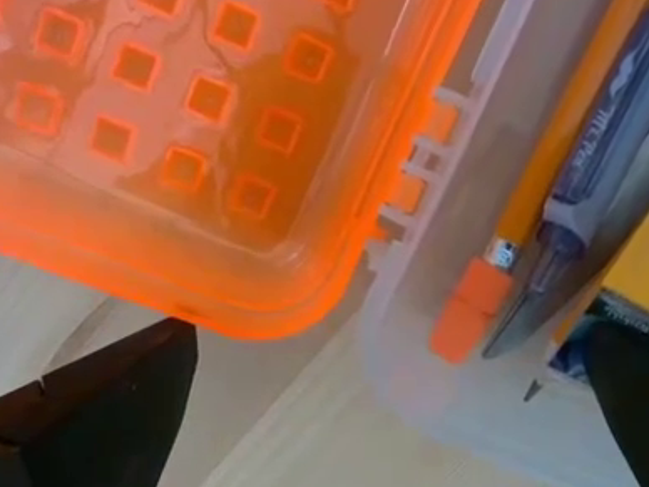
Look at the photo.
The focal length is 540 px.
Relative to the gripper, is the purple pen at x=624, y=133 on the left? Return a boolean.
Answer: False
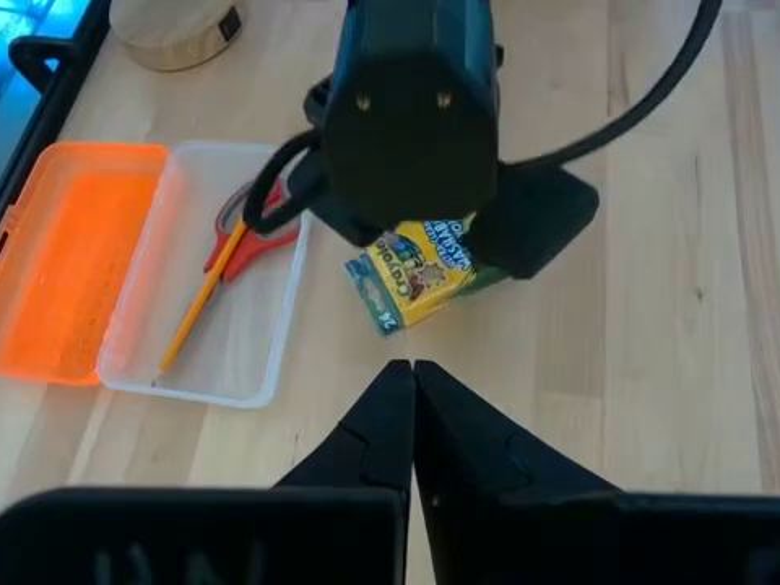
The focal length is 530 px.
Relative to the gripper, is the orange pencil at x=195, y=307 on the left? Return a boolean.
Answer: True
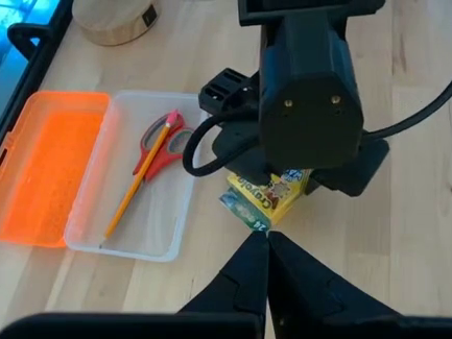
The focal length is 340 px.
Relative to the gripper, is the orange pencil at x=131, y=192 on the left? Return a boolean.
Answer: True
